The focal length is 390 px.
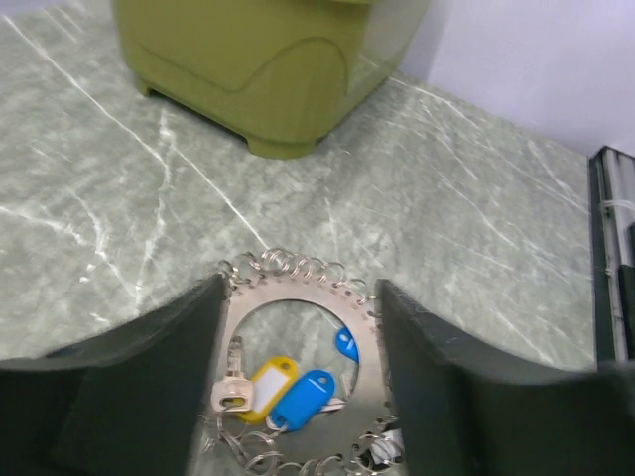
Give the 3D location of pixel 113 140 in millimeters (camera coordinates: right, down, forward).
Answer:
(-186, -92, 354)

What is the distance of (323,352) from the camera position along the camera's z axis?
0.266 metres

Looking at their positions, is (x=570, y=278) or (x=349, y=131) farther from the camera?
(x=349, y=131)

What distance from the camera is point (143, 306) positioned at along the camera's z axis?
0.847ft

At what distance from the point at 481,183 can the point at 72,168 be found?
0.414 meters

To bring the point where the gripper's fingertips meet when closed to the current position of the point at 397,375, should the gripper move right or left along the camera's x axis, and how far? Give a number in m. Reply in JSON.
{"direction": "right", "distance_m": 0.030}

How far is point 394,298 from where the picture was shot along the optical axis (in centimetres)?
12.4

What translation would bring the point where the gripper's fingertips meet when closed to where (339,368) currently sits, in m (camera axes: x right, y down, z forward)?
(0.022, 0.069, 0.112)

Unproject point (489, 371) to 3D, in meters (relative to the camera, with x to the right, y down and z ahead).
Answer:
(0.030, 0.023, 0.066)

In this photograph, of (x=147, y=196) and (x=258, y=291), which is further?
(x=147, y=196)

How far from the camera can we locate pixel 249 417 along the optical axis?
0.729 ft

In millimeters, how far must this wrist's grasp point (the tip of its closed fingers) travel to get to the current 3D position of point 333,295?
152

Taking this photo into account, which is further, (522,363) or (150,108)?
(150,108)

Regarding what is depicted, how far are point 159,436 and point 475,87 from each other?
2.185 ft

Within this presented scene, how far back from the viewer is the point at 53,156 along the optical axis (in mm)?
325

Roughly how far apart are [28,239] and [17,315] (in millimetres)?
62

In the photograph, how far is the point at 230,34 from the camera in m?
0.297

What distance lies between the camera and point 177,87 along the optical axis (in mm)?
370

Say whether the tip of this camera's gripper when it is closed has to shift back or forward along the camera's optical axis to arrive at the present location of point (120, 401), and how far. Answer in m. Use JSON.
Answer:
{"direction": "back", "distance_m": 0.077}

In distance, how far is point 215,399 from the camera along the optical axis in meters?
0.229

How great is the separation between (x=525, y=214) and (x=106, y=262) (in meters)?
0.412

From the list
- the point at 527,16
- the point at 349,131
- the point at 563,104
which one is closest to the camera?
the point at 349,131

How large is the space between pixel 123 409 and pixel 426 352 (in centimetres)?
6.3

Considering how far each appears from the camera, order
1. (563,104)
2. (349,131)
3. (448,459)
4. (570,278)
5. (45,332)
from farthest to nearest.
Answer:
(563,104) → (349,131) → (570,278) → (45,332) → (448,459)

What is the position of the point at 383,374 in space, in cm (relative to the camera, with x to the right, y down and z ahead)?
(4.6, 9.2, 26.5)

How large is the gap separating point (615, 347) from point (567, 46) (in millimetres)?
422

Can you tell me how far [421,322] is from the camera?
9.9 centimetres
